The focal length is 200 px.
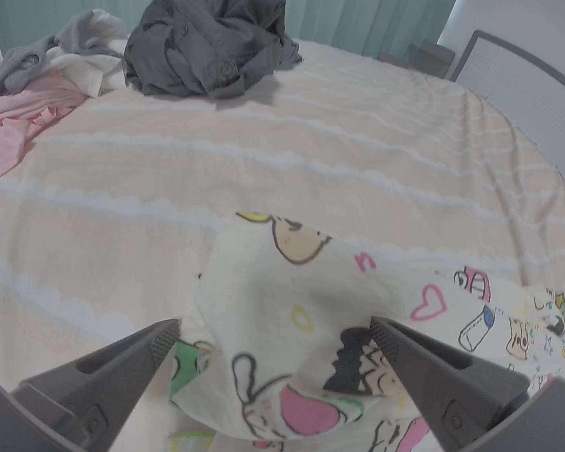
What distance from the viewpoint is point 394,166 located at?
0.209 m

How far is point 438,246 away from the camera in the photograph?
0.497ft

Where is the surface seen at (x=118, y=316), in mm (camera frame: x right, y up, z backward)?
(-88, -50, -86)

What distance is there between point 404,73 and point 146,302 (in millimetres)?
1147

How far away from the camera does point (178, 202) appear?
13.2cm

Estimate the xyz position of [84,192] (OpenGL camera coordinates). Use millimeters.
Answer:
(-158, 27, -121)

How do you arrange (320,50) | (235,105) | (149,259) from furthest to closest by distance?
(320,50) → (235,105) → (149,259)

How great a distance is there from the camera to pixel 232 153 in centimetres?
16.9

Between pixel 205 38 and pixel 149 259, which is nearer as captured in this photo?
pixel 149 259

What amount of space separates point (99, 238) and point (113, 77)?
1.033ft

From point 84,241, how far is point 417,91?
86.7cm

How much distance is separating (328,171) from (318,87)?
252 millimetres

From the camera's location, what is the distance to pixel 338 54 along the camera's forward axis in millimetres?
641

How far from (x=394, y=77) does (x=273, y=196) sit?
80.0 cm

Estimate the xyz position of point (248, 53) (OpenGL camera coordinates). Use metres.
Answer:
(-0.038, 0.201, -0.192)

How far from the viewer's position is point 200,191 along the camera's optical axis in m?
0.140

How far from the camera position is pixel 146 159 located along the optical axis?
0.496 feet

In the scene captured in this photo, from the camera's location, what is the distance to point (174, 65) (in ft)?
0.587

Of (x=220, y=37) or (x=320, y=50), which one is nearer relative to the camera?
(x=220, y=37)

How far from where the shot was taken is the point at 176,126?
0.184m

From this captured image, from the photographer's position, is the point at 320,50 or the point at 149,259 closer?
the point at 149,259

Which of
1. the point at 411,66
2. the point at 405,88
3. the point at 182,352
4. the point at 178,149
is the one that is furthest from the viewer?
the point at 411,66

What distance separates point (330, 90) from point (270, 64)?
0.589 ft
